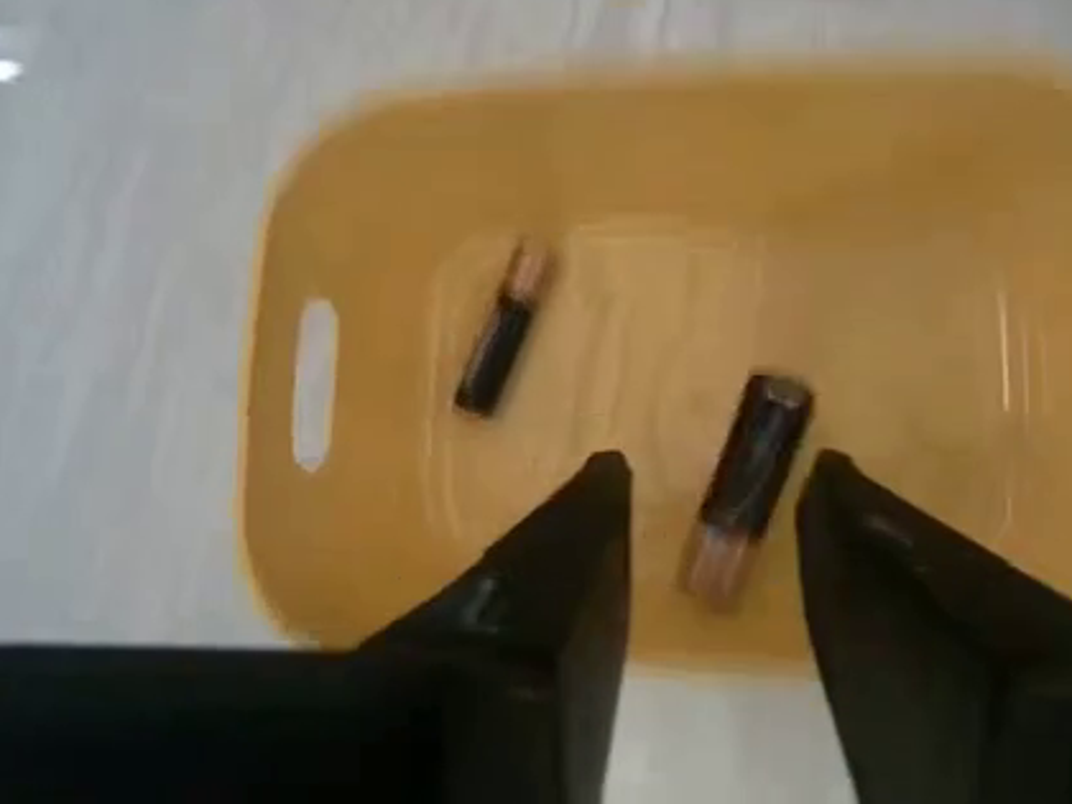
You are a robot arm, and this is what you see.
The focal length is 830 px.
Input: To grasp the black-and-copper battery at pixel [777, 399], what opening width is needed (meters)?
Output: 0.014
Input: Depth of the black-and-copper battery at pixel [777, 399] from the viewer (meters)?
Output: 0.172
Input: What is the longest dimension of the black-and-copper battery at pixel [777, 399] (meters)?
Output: 0.049
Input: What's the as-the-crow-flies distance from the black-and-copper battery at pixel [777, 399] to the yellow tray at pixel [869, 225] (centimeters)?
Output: 4.7
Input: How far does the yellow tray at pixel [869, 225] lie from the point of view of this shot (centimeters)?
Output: 18.5
